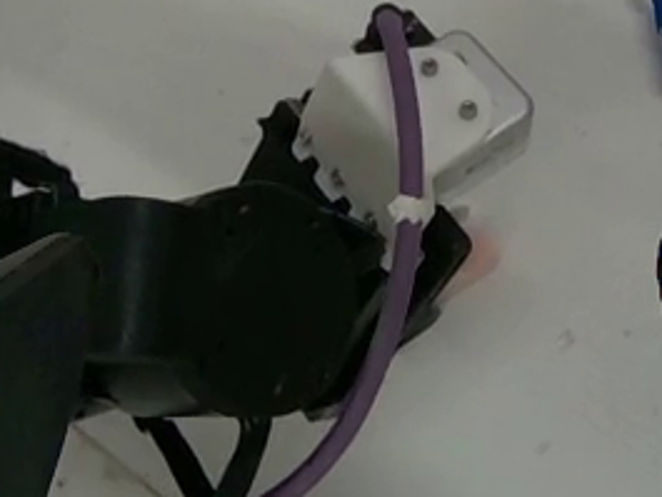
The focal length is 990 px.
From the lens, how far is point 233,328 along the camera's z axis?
0.763ft

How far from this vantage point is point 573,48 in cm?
45.1

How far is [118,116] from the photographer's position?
0.553 m

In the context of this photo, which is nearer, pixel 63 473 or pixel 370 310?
pixel 370 310

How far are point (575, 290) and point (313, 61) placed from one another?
182 mm

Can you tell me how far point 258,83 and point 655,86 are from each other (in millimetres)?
205

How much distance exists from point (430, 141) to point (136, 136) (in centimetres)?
28.6

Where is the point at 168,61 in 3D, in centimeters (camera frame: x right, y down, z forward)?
(-9.0, -10.4, 54.7)

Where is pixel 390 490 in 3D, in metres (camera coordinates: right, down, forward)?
(0.027, 0.105, 0.448)

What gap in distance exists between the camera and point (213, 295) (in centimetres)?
23.0

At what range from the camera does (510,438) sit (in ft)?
1.413

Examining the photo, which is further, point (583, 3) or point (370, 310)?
point (583, 3)

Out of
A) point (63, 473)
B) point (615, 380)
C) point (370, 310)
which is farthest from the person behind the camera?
point (63, 473)

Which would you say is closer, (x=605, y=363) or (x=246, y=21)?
(x=605, y=363)

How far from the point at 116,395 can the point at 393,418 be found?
0.739 feet

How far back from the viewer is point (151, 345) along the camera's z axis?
8.62 inches

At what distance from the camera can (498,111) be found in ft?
0.989

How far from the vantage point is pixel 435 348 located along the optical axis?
0.451 m

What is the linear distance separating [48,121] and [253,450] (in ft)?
1.092

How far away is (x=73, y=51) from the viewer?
576 mm

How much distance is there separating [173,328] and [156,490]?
0.965ft

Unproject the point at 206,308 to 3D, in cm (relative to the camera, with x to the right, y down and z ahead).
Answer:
(-2.8, 1.3, 22.8)

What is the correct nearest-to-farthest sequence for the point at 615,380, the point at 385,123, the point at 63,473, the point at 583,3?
the point at 385,123
the point at 615,380
the point at 583,3
the point at 63,473
